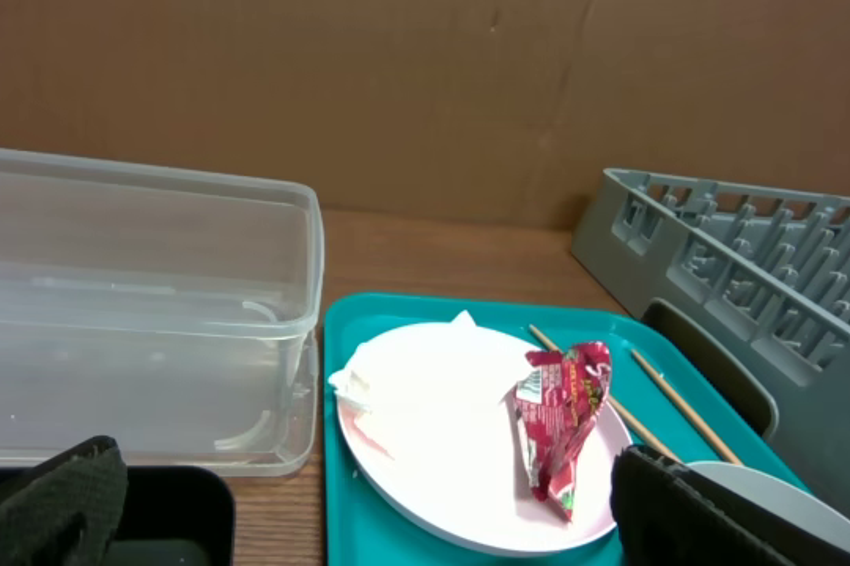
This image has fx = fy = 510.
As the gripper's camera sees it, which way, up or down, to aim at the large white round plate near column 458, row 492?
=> down
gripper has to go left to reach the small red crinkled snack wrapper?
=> no
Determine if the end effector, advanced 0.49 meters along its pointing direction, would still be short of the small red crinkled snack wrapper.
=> no
